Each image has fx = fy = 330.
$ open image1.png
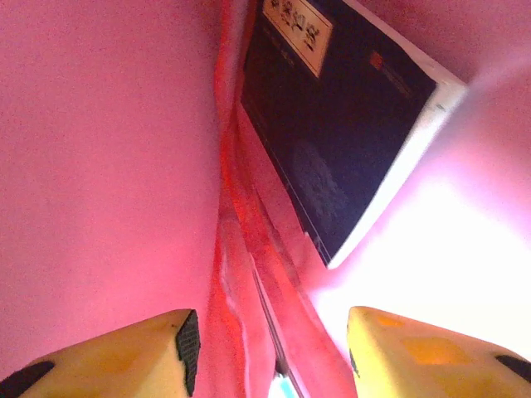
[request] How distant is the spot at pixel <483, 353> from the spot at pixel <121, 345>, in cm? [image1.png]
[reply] ~7.6 cm
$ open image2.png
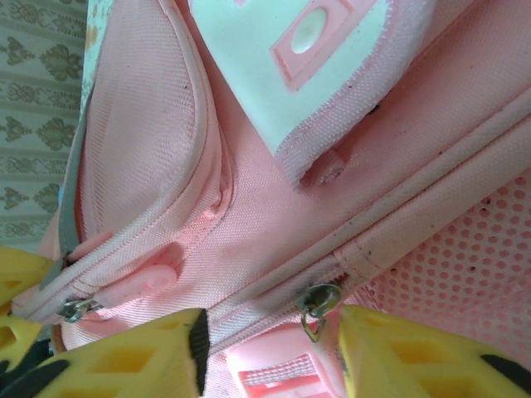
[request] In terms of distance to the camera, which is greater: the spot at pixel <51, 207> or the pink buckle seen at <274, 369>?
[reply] the spot at pixel <51, 207>
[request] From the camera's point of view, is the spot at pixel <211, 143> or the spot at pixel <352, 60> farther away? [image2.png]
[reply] the spot at pixel <211, 143>
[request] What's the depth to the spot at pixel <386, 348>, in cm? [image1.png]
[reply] ~6.6 cm
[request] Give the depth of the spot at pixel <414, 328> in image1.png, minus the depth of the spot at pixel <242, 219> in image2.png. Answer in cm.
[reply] -4.3 cm
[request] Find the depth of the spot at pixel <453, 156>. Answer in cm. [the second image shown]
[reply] ~7.8 cm
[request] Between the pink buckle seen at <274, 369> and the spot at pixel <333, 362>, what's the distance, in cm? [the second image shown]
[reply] ~2.2 cm
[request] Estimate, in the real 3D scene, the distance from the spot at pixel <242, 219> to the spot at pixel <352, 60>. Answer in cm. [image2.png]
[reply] ~6.4 cm
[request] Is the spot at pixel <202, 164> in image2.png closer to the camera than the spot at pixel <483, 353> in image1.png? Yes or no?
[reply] no
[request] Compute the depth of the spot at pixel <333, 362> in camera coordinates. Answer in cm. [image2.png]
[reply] ~9.9 cm
